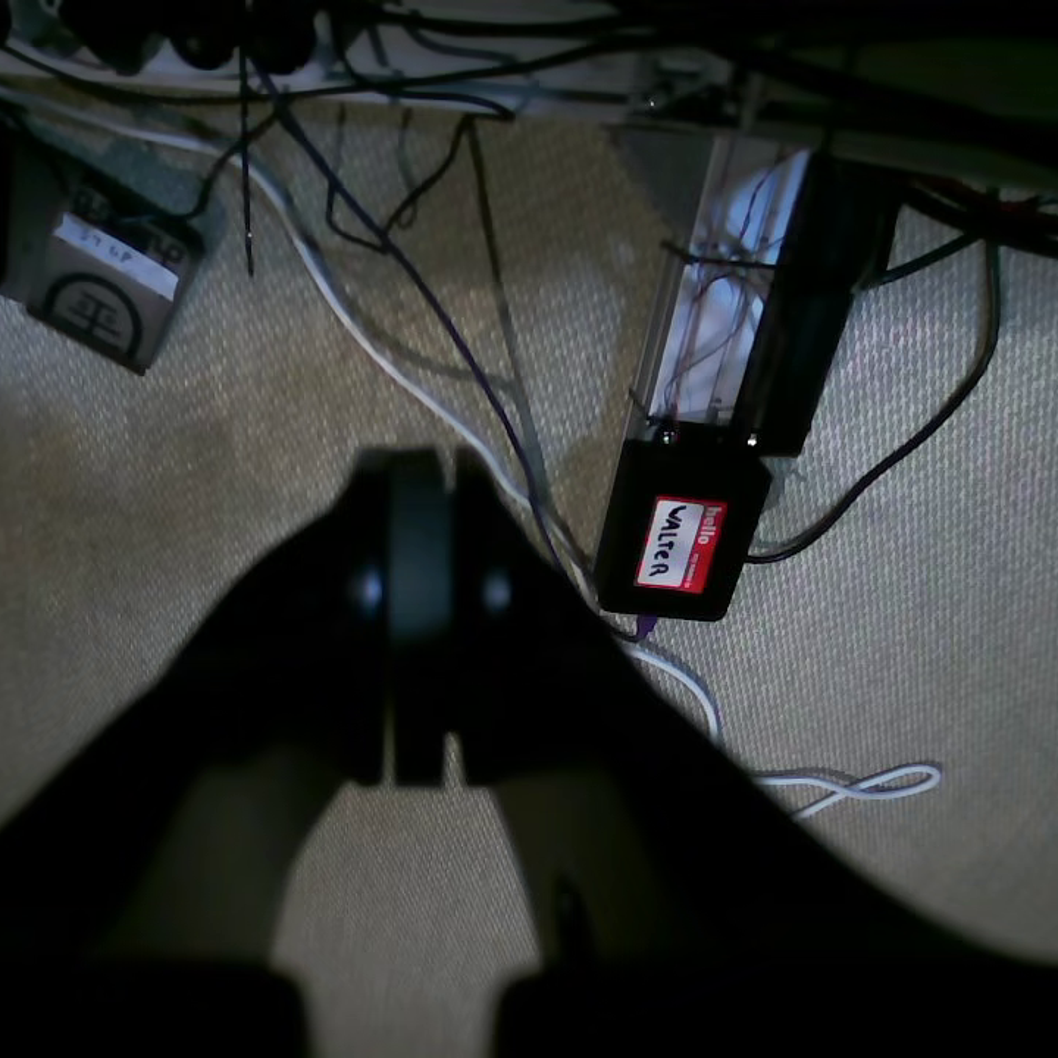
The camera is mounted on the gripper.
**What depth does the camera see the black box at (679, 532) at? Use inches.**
Roughly 18.6 in.

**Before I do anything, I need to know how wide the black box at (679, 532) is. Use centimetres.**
Approximately 8.7 cm.

